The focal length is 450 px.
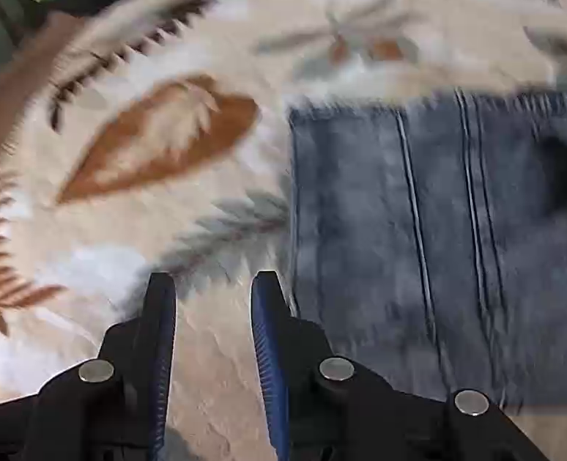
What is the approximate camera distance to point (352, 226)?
234 millimetres

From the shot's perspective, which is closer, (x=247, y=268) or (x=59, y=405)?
(x=59, y=405)

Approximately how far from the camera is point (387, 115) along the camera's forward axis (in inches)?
9.96

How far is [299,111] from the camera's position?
0.261 meters

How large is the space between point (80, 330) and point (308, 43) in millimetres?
303

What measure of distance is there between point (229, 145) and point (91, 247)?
12.0 centimetres

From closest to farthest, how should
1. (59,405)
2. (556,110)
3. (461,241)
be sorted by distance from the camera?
(59,405), (461,241), (556,110)

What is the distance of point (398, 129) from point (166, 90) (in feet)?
0.667

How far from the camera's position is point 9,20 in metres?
0.763

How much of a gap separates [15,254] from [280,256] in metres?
0.189

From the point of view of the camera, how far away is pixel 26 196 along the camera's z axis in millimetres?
309

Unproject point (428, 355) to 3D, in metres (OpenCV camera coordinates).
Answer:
(0.065, 0.056, 0.187)

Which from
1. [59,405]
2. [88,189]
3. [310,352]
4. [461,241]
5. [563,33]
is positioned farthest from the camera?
[563,33]

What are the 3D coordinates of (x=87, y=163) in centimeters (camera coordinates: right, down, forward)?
(-15.1, -5.0, 32.0)

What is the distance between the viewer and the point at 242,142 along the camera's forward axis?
31.5cm

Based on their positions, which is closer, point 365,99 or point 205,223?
point 205,223

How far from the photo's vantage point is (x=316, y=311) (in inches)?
8.44

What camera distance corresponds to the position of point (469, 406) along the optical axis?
0.074m

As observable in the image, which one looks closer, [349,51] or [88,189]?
[88,189]

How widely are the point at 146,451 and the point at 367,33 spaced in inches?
15.34

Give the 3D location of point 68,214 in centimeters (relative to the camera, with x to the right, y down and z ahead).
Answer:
(-15.3, -0.9, 29.5)

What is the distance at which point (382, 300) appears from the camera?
0.209m

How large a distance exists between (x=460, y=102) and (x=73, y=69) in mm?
353
